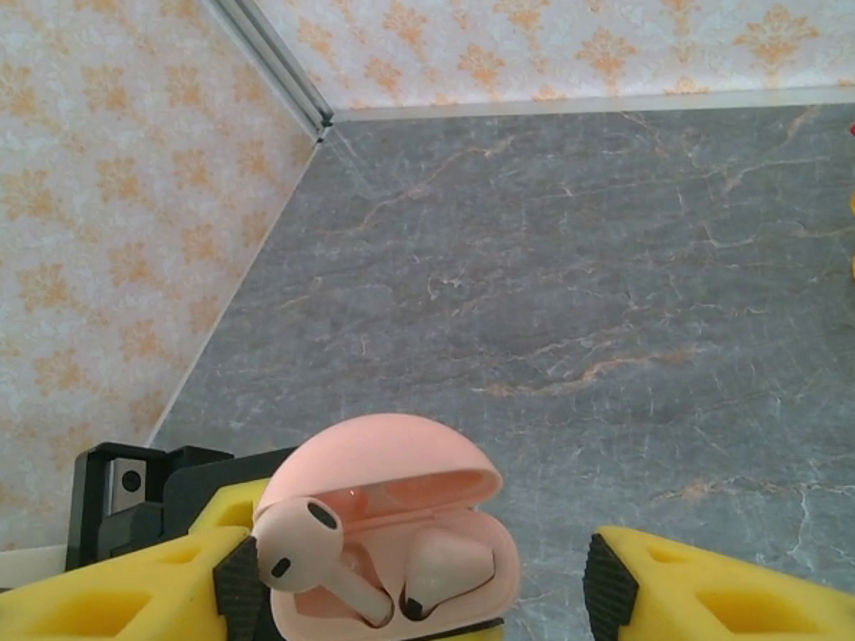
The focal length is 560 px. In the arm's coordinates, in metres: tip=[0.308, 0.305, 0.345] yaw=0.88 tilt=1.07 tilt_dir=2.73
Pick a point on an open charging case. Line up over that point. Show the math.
Open charging case: pixel (385, 467)
Where the gripper would land: (447, 561)
Error right in the image ≈ -0.006 m
Error up in the image ≈ 0.016 m
Image right, in the arm's axes = (cos(yaw), sin(yaw)) = (cos(0.88), sin(0.88)) = (0.637, 0.771)
Image up, in the arm's axes = (-sin(yaw), cos(yaw)) = (-0.771, 0.637)
Move = error right · image right + error up · image up = -0.006 · (0.637, 0.771) + 0.016 · (-0.771, 0.637) = (-0.016, 0.006) m
Target = tip + move = (0.308, 0.305) + (-0.016, 0.006) = (0.292, 0.311) m
Distance to move = √((-0.016)² + 0.006²) = 0.017 m
Lined up before the move (within 0.02 m)? 0.017 < 0.02, so yes
